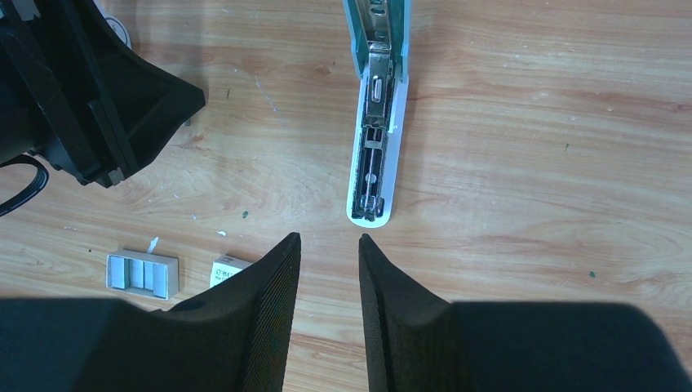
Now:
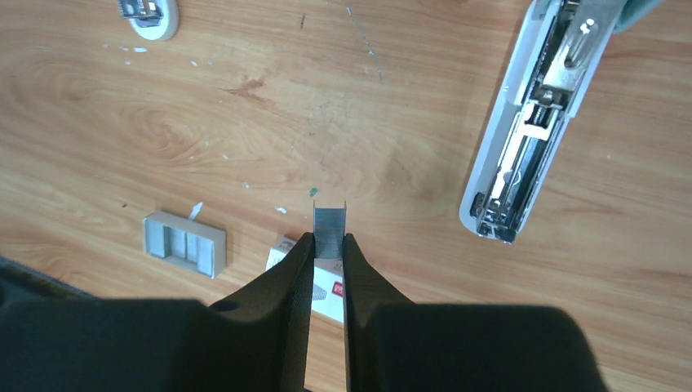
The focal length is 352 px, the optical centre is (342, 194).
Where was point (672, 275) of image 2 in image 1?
[494, 237]
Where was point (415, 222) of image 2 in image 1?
[321, 227]
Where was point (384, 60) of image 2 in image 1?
[284, 114]
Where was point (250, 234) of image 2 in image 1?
[198, 258]
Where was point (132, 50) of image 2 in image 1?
hidden
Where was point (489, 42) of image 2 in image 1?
[348, 96]
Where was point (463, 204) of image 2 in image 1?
[347, 206]
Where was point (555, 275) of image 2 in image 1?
[423, 252]
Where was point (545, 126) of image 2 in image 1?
[379, 140]
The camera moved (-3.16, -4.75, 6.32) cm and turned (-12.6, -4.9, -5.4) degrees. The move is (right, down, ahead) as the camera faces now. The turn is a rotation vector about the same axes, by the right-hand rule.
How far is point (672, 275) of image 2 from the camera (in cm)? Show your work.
Match in image 1: (494, 237)
Lens distortion: small
With the camera's turn undone = (494, 237) rotated by (12.6, 4.9, 5.4) degrees = (529, 176)
Parallax in x = 529 - 672 = -143 px
Pixels from centre = 529 - 342 = 187 px
Depth = (focal length * move right - pixels from centre * move ahead) / parallax = (352 * (-3.16) - 187 * 6.32) / (-143) = (-1112.32 - 1181.84) / (-143) = -2294.16 / (-143) = 16.0 cm
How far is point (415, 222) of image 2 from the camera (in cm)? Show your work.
Match in image 1: (321, 227)
Lens distortion: small
With the camera's turn undone = (321, 227) rotated by (12.6, 4.9, 5.4) degrees = (352, 149)
Parallax in y = 149 - 222 = -73 px
Pixels from centre = 149 - 194 = -45 px
Depth = (focal length * move down - pixels from centre * move ahead) / parallax = (352 * (-4.75) - (-45) * 6.32) / (-73) = (-1672 - (-284.4)) / (-73) = -1387.6 / (-73) = 19.0 cm
